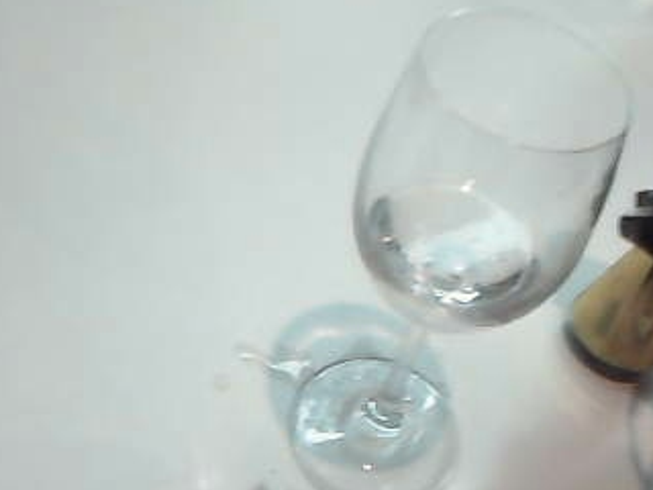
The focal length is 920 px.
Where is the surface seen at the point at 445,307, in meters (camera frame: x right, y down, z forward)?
(0.037, 0.019, 0.285)

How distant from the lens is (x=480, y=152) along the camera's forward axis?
9.65 inches

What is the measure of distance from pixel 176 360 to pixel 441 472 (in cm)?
12.5

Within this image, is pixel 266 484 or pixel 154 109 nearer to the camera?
pixel 266 484

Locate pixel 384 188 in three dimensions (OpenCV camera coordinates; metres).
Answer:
(0.017, -0.017, 0.275)

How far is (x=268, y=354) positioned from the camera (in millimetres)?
426

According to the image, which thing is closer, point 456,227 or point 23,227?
point 456,227

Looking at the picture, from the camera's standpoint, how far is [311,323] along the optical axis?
1.446 ft

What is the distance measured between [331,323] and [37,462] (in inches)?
5.56

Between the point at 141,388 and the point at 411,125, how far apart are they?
0.202 m

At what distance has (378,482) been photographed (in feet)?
1.285

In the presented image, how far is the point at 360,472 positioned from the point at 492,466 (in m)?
0.060

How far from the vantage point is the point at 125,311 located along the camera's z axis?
1.402 feet

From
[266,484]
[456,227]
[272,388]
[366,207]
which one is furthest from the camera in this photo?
[272,388]

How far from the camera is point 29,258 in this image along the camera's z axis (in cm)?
43.7

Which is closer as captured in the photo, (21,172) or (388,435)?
(388,435)

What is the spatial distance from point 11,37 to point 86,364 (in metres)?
0.228

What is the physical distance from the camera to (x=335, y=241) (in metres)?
0.476

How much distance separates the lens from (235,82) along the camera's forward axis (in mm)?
544

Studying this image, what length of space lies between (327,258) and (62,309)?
5.06 inches

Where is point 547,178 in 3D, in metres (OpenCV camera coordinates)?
(0.060, -0.018, 0.247)

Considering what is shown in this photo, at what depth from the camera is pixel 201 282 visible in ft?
1.460

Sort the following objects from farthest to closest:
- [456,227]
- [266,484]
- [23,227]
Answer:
[23,227] → [266,484] → [456,227]
